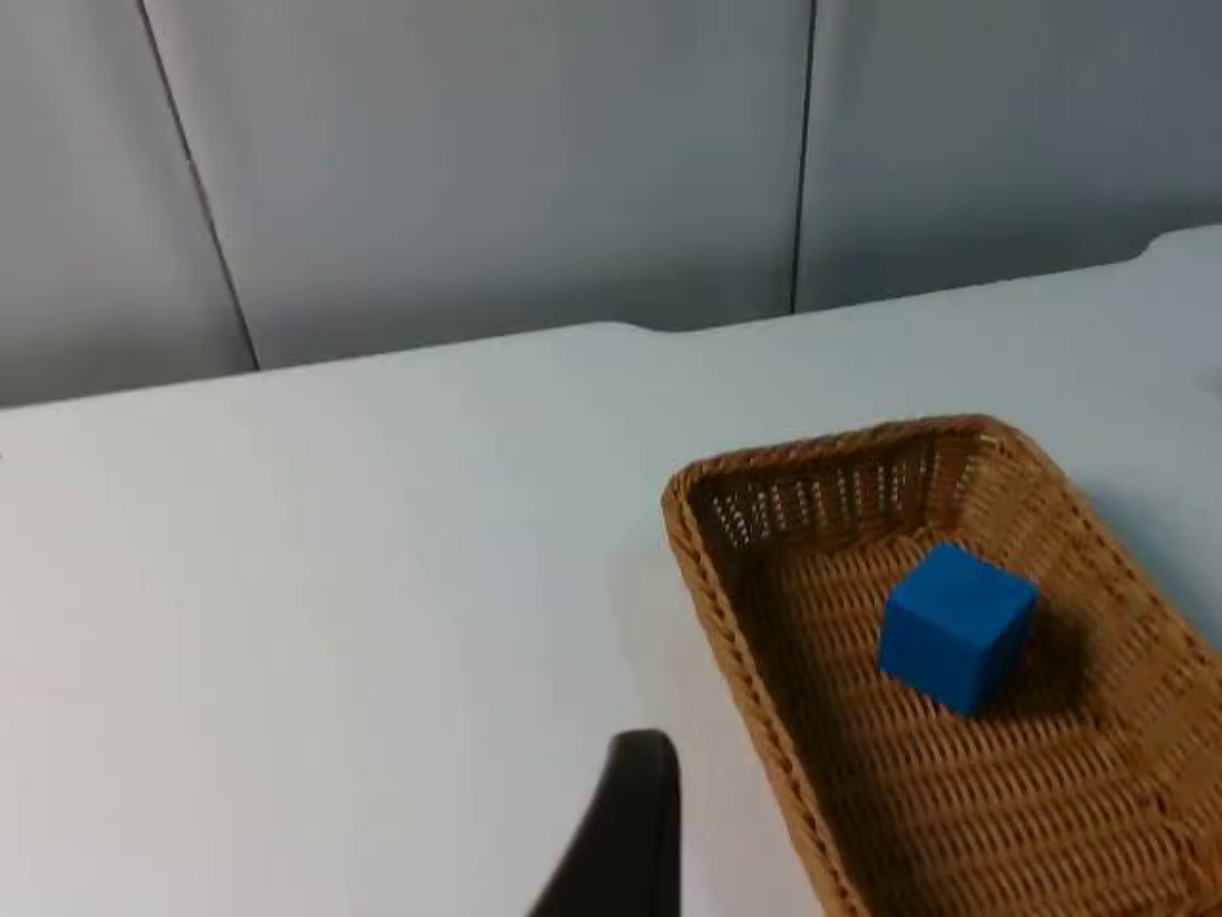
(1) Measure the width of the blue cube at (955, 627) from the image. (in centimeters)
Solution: 7.4 centimeters
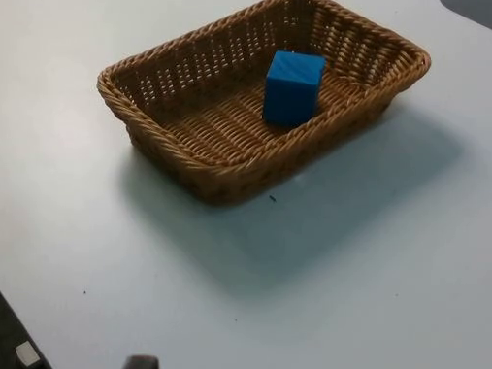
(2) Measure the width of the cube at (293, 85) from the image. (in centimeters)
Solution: 5.2 centimeters
